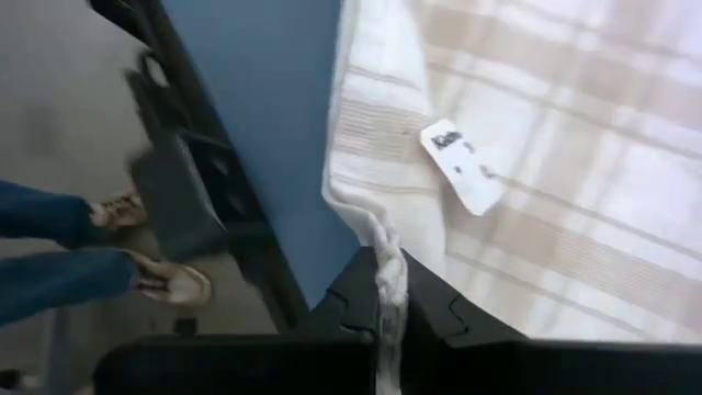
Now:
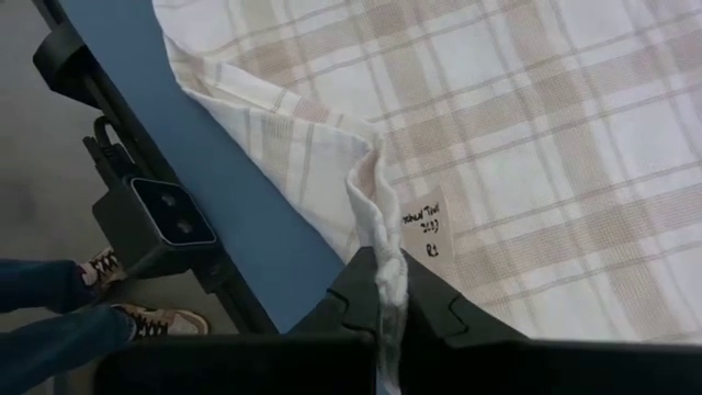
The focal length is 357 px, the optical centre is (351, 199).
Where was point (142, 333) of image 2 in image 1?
[143, 282]
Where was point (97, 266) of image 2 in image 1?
[109, 208]
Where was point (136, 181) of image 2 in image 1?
[190, 142]
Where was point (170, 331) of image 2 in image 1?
[171, 286]
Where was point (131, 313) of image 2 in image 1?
[136, 261]
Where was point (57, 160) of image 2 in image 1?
[81, 94]
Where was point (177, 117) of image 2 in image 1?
[237, 66]
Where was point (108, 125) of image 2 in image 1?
[152, 61]
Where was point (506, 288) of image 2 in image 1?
hidden
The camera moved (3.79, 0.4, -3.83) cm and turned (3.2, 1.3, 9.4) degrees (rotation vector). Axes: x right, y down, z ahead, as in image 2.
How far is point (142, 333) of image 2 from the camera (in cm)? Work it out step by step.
Match in image 1: (143, 282)
Lens distortion: small
Corrected for the turn = (143, 282) rotated by (-3.2, -1.3, -9.4) degrees = (147, 339)
Parallax in y = 339 - 333 = 6 px, too small to triangulate
Depth by eye ≈ 102.6 cm
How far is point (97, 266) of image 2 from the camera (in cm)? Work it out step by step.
Match in image 1: (109, 208)
Lens distortion: small
Corrected for the turn = (109, 208) rotated by (-3.2, -1.3, -9.4) degrees = (102, 269)
Parallax in x = 102 - 97 = 5 px, too small to triangulate
Depth by eye ≈ 103.7 cm
